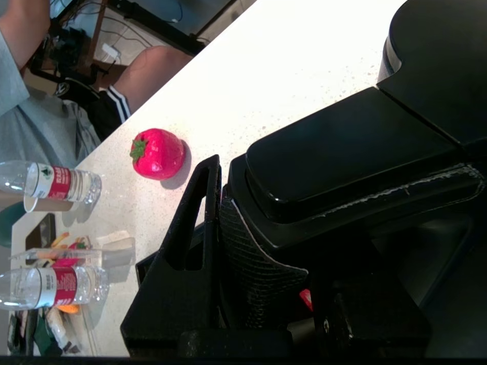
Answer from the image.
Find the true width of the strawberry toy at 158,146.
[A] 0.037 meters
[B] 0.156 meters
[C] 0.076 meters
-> C
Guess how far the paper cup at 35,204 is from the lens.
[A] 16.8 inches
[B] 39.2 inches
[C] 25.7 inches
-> C
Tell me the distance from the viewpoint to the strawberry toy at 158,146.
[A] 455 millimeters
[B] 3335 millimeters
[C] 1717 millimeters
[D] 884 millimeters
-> A
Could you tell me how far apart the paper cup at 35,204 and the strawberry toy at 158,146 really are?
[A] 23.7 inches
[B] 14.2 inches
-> B
